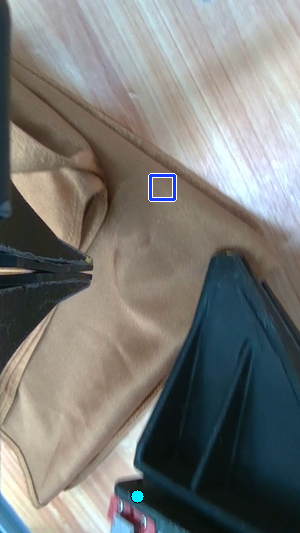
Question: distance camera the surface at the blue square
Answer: Around 16.2 centimeters.

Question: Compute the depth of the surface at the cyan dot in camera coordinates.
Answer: Around 11.8 centimeters.

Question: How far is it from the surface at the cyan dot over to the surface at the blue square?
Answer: Around 11.0 centimeters.

